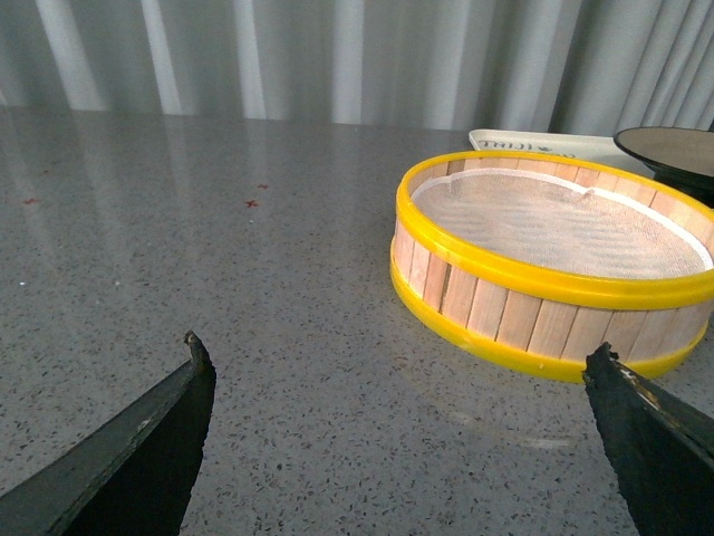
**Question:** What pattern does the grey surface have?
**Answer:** small dark speckles

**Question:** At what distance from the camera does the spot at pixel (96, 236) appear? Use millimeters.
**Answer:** 373 millimetres

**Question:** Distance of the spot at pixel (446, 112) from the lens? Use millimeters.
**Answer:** 696 millimetres

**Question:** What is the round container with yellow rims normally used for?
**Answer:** storage

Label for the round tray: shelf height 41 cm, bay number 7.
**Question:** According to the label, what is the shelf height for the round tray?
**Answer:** 41 cm

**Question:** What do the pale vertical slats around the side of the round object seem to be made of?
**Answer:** wood

